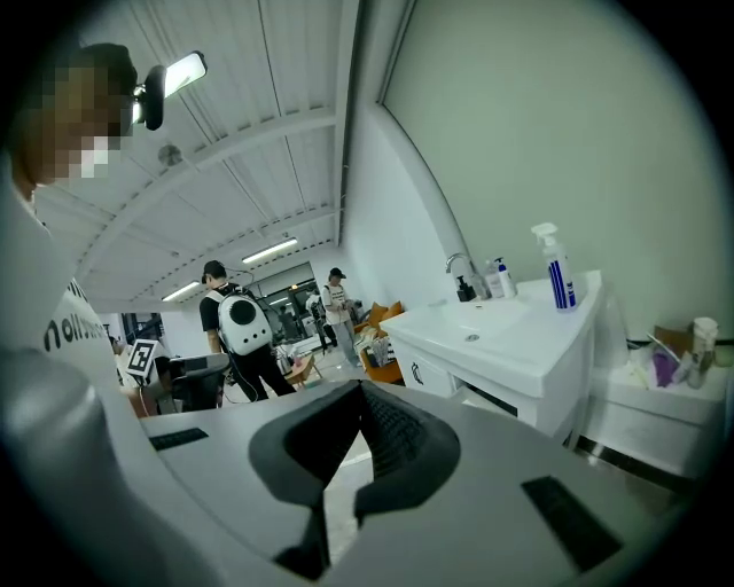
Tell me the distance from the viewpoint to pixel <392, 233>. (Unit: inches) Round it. About 65 inches
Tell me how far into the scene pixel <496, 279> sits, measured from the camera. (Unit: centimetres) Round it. About 66 centimetres
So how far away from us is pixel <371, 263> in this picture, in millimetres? About 2727 millimetres
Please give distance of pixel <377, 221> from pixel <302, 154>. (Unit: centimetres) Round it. About 130 centimetres
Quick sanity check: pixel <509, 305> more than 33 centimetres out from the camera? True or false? True
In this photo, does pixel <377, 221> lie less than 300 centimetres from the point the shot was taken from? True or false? True
